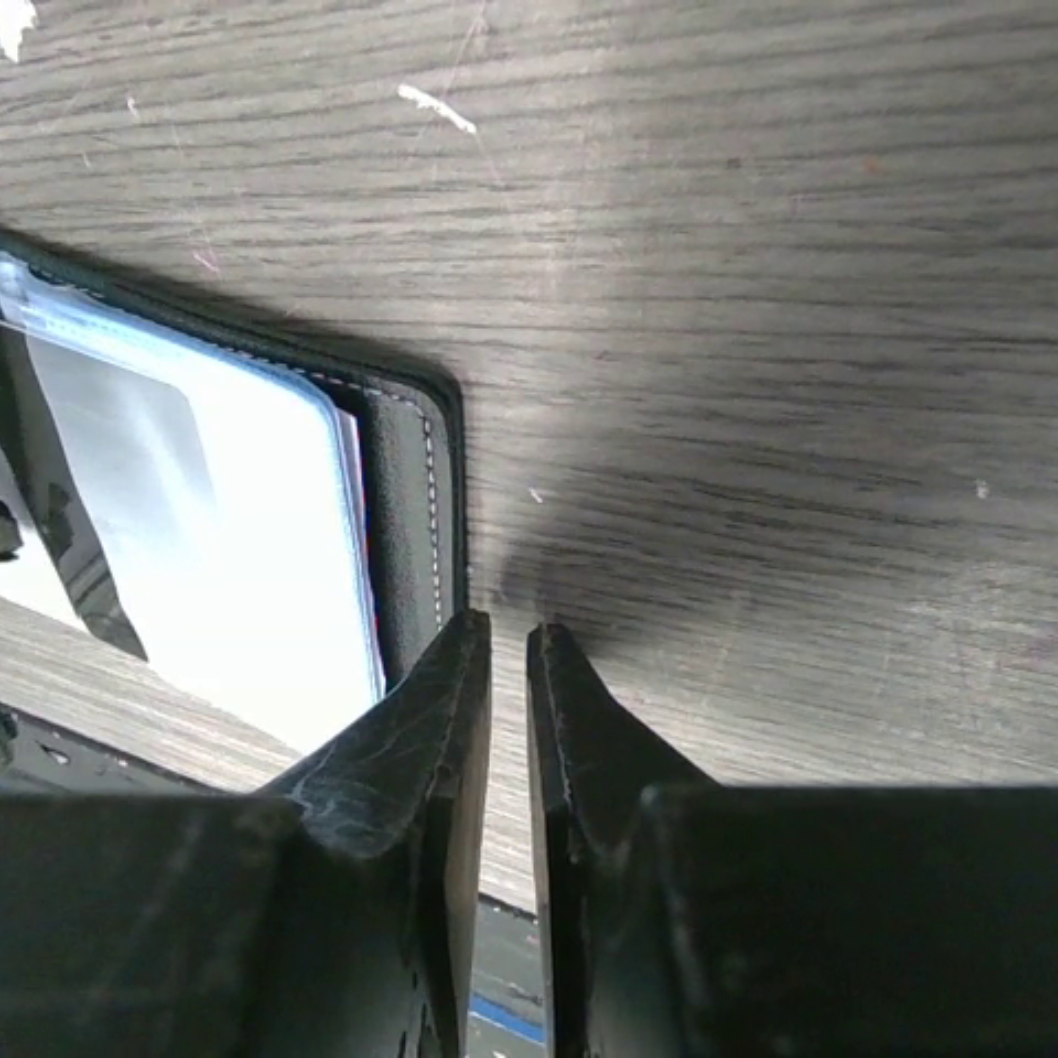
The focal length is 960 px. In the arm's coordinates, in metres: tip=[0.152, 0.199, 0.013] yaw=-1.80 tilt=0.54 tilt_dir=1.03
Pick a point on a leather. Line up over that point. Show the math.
Leather: at (400, 397)
Where the gripper would land: (519, 623)
Error right in the image ~ -0.015 m
Error up in the image ~ 0.041 m
Image right, in the arm's axes = (cos(yaw), sin(yaw)) = (cos(-1.80), sin(-1.80)) = (-0.227, -0.974)
Image up, in the arm's axes = (-sin(yaw), cos(yaw)) = (0.974, -0.227)
Move = error right * image right + error up * image up = -0.015 * (-0.227, -0.974) + 0.041 * (0.974, -0.227) = (0.043, 0.005) m
Goal = tip + move = (0.152, 0.199) + (0.043, 0.005) = (0.195, 0.204) m
Length of the move = sqrt(0.043**2 + 0.005**2) = 0.043 m
Lined up before moving (within 0.02 m)? 0.043 >= 0.02, so no
